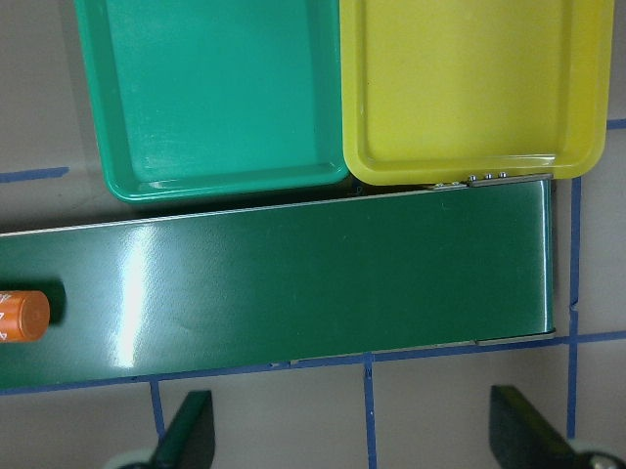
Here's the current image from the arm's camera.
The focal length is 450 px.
Please report the distance between the lens and point (230, 328). (in millimetres) Roughly is fine. Answer in JSON.

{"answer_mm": 434}

So how far is point (462, 140) from point (231, 108)? (in millimetres) Roughly is fine. Answer in JSON.

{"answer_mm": 243}

Range to point (462, 140)? (in millimetres) Roughly is fine. Answer in JSON.

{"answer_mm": 479}

How far into the scene is point (316, 122), counting from the camera? (in millimetres) Roughly is fine. Answer in JSON.

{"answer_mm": 472}

In this picture, how far from the camera is point (549, 75)? (in millimetres) Roughly is fine. Answer in JSON.

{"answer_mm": 469}

